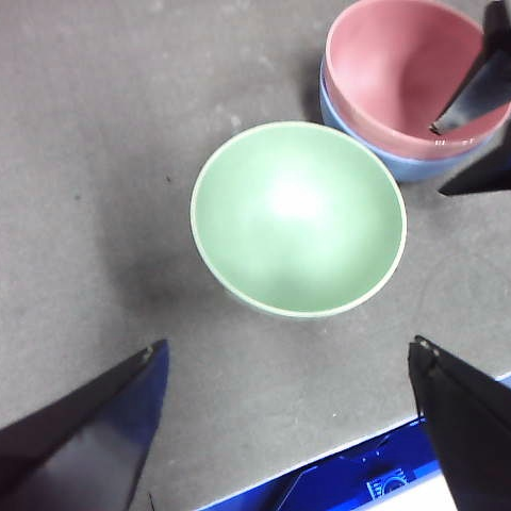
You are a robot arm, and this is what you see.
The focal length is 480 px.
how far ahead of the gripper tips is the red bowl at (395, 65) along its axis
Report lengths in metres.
0.353 m
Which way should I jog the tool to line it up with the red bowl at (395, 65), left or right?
right
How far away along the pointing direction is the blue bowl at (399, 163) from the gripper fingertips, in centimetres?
24.9 cm
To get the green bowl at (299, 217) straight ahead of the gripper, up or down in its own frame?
down
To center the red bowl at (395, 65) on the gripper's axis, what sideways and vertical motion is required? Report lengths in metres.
right: 0.095 m / up: 0.080 m
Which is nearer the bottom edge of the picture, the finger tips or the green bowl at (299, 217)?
the finger tips
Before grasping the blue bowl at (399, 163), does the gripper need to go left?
no
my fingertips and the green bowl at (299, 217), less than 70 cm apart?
yes
